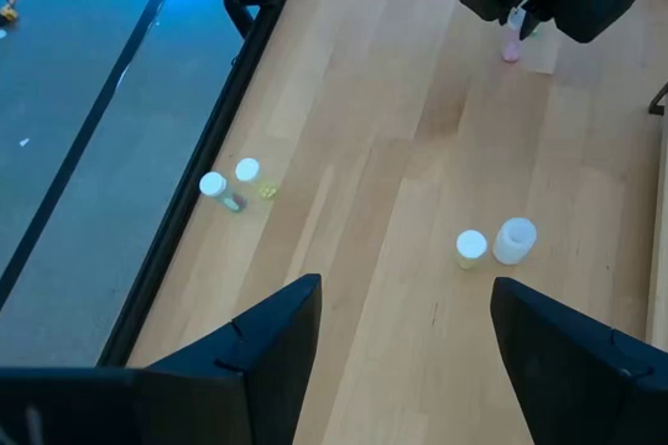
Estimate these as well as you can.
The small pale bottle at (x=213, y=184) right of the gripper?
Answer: no
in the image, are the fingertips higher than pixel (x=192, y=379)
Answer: yes
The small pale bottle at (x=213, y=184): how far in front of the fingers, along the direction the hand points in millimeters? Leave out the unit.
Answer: 326
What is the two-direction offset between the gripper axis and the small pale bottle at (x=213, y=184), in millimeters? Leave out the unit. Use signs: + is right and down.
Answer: (-184, 50)
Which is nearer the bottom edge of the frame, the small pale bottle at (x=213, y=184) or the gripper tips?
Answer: the gripper tips
